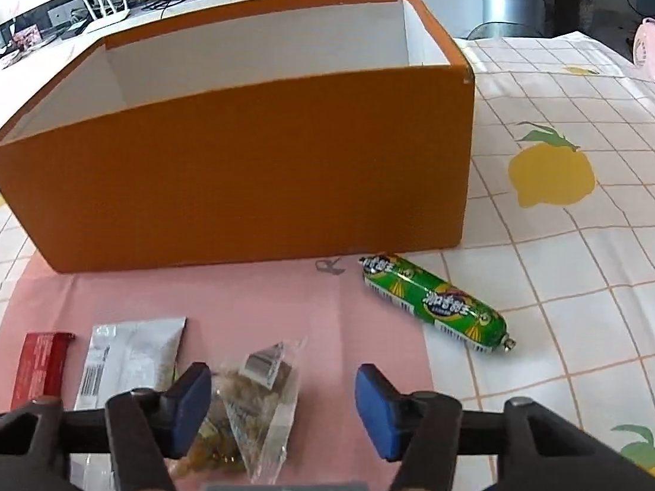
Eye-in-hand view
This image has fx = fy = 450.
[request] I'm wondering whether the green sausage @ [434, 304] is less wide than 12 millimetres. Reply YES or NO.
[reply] NO
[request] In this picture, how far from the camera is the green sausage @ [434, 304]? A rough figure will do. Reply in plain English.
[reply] Somewhere near 213 millimetres.
